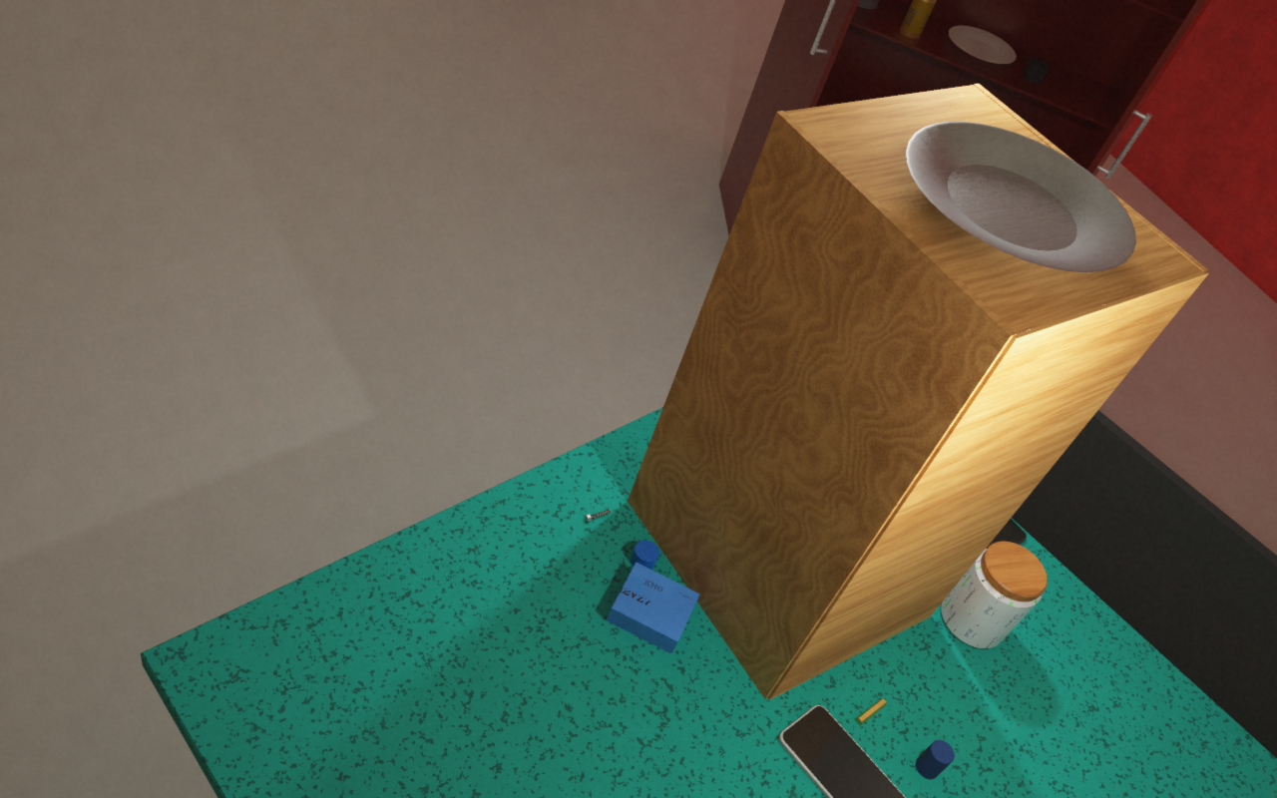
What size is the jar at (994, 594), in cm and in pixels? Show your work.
True span ≈ 14.0 cm
Endpoints: (957, 635), (1032, 553)
Span in the image = √((1032 − 957)² + (635 − 553)²) = 111 px
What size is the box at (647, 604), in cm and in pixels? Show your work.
True span ≈ 8.4 cm
Endpoints: (620, 591), (686, 624)
Span in the image = √((686 − 620)² + (624 − 591)²) = 74 px
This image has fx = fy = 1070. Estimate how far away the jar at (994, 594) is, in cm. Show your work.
Depth = focal length × true span / span in the image = 1070 × 14.0 / 111 = 135.0 cm
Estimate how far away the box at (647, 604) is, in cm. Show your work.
Depth = focal length × true span / span in the image = 1070 × 8.4 / 74 = 121.5 cm
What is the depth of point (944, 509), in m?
1.051
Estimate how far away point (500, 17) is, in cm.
348.6
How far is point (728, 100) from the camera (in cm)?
348.0
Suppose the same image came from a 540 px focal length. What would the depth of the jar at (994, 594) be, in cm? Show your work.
Depth = focal length × true span / span in the image = 540 × 14.0 / 111 = 68.1 cm
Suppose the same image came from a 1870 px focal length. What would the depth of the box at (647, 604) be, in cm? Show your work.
Depth = focal length × true span / span in the image = 1870 × 8.4 / 74 = 212.3 cm
